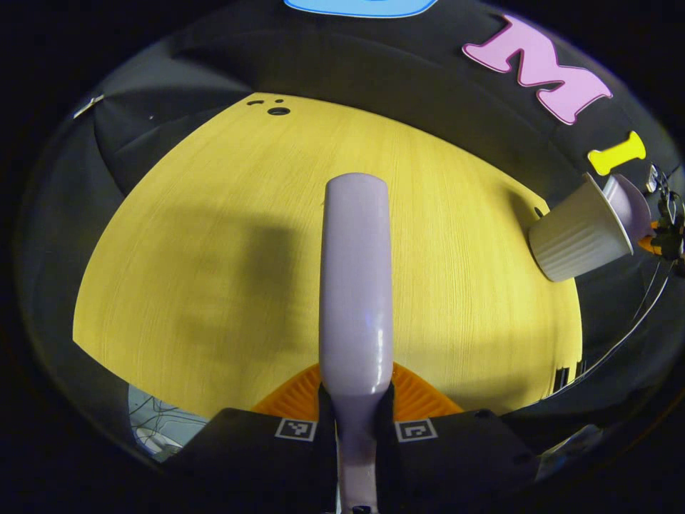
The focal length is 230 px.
If you measured from the camera, would point (282, 309) or point (283, 238) be closer? point (282, 309)
what's the real distance point (295, 264) to point (342, 429)
(Unit: millimetres) No need to be exact. Just the number. 210
Point (342, 429) or point (283, 220): which one is nearer the camera? point (342, 429)
Which sits closer to the camera, point (295, 264) or point (459, 265), in this frame? point (295, 264)
